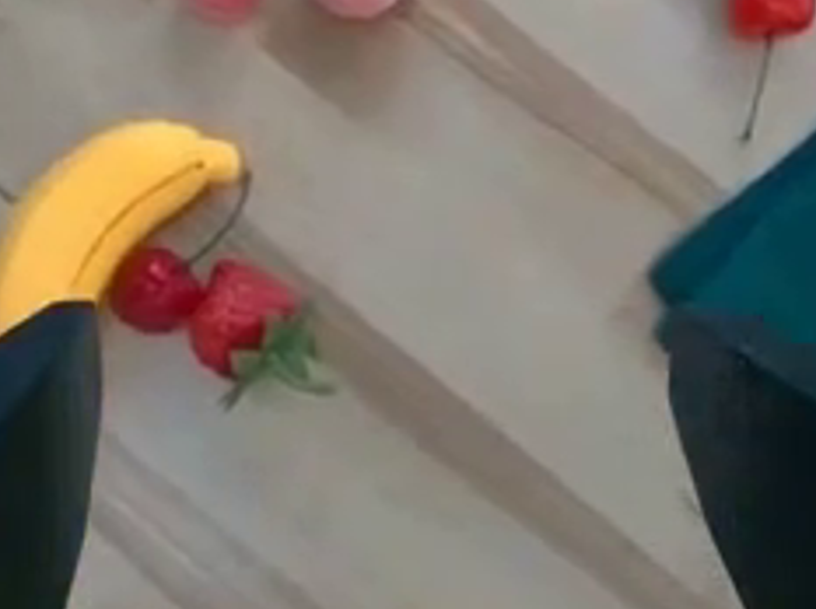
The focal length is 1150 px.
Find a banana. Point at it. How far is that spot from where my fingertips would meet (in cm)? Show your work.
Where the fingertips would meet: pixel (425, 352), depth ≈ 10.9 cm
Banana: pixel (99, 218), depth ≈ 32.4 cm
Forward = object depth - fingertip depth = 32.4 - 10.9 = 21.5 cm
Right of the fingertips ≈ -7.1 cm
Down from the fingertips ≈ -0.1 cm
Straight-line distance = √(forward² + right² + down²) = √(21.5² + (-7.1)² + (-0.1)²) = 22.6 cm
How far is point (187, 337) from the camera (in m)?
0.34
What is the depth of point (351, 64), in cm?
36.1
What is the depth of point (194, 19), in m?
0.37
